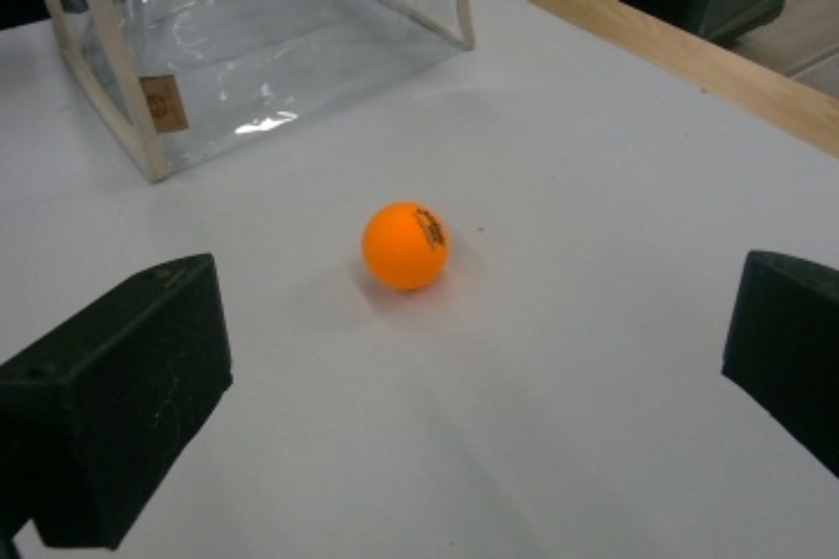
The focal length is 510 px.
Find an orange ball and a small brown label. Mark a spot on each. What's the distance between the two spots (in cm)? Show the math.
Orange ball: at (404, 238), depth ≈ 22.0 cm
Small brown label: at (161, 87), depth ≈ 27.4 cm
Difference in the image plane ≈ 16.1 cm
Depth difference = 27.4 - 22.0 = 5.4 cm
Distance = √(difference in the image plane² + depth difference²) = √(16.1² + 5.4²) = 17.0 cm
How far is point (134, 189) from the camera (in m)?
0.296
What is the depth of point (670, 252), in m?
0.258
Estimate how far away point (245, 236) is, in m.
0.272
